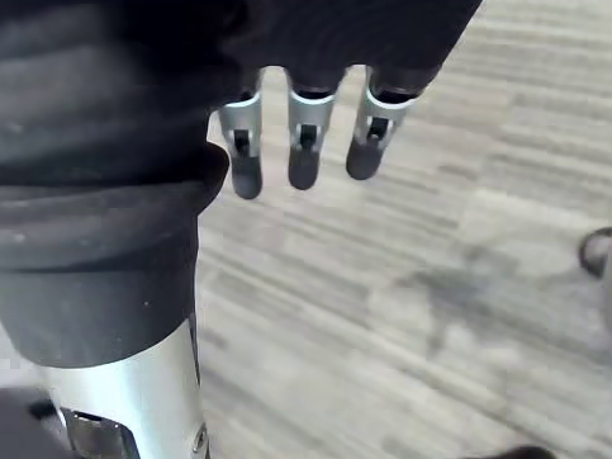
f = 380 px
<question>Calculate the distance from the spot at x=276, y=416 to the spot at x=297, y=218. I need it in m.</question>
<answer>0.353 meters</answer>
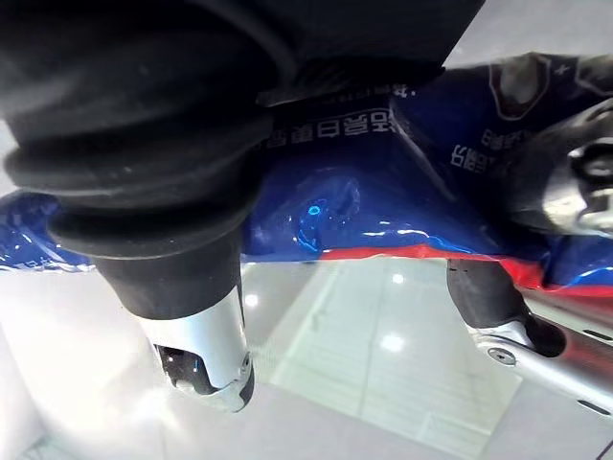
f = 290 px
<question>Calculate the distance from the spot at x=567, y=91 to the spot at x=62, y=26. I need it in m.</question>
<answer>0.093 meters</answer>
